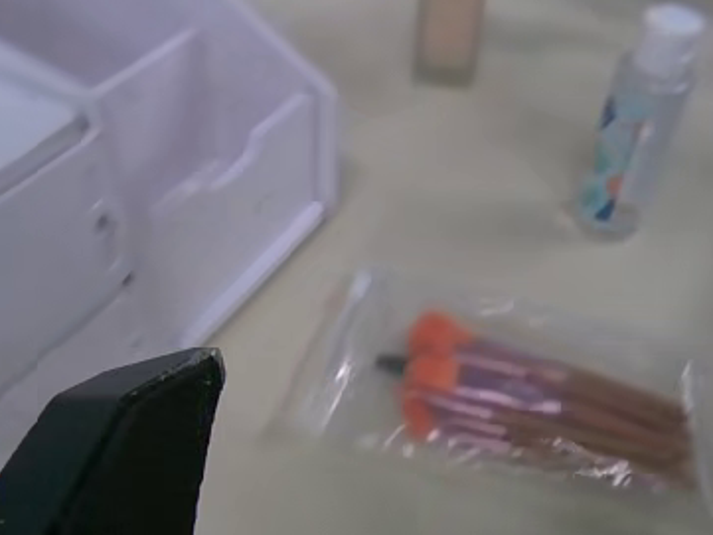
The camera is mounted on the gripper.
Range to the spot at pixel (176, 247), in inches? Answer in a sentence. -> The spot at pixel (176, 247) lies at roughly 10.3 inches from the camera.
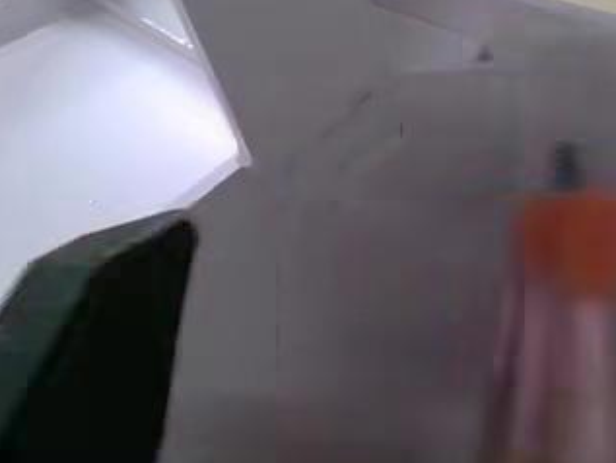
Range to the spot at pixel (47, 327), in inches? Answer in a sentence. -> The spot at pixel (47, 327) lies at roughly 2.7 inches from the camera.
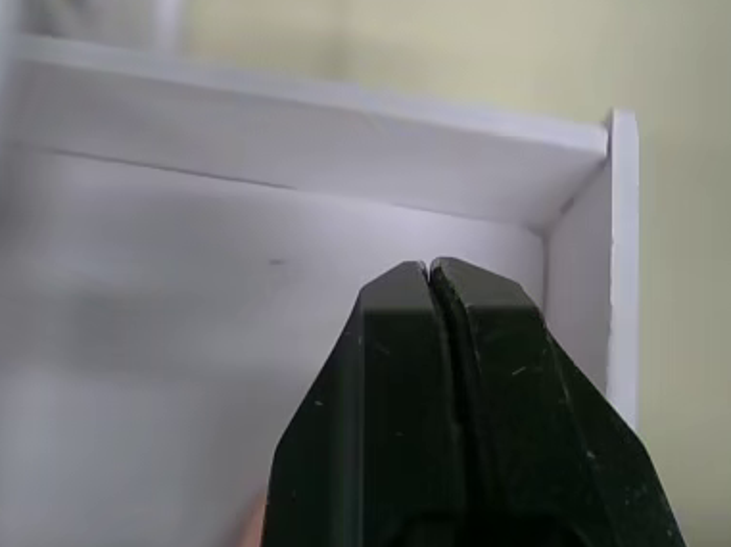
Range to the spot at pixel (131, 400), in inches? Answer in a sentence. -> The spot at pixel (131, 400) lies at roughly 6.1 inches from the camera.
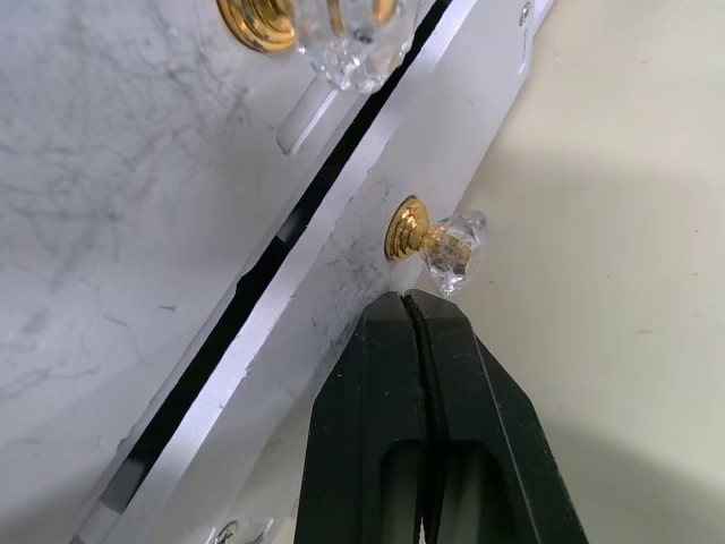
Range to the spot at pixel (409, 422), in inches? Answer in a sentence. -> The spot at pixel (409, 422) lies at roughly 2.4 inches from the camera.
